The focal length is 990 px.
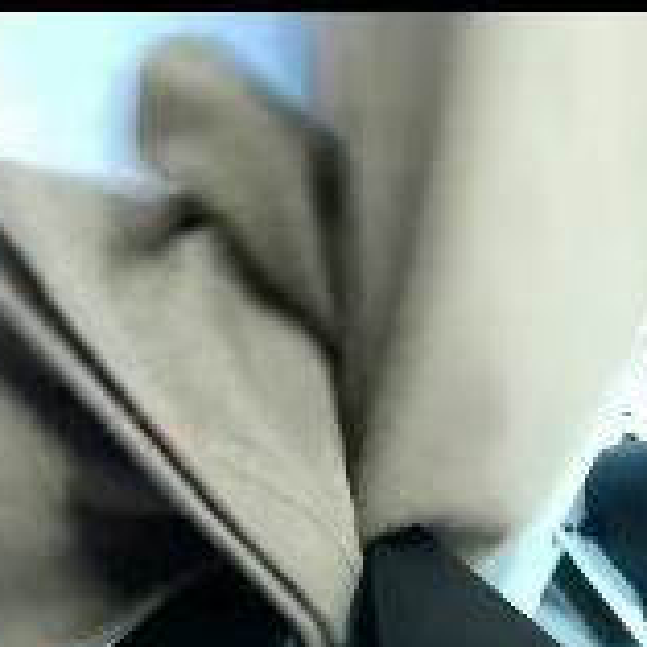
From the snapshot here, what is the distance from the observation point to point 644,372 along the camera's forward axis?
83.5 cm

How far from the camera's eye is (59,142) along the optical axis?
0.55 metres

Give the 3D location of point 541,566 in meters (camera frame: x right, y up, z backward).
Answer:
(0.156, -0.174, -0.698)

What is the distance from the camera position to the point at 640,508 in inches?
27.75

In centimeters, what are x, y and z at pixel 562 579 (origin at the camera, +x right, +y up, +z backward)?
(17.9, -19.2, -73.2)

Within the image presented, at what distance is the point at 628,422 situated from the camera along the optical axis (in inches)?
31.69

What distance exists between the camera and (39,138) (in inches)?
21.51

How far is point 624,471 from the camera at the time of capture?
726 mm

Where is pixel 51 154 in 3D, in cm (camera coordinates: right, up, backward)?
(-14.9, 9.3, -55.0)

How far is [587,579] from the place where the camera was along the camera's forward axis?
73.5 cm

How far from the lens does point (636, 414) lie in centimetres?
82.5

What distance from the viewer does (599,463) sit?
75.5cm
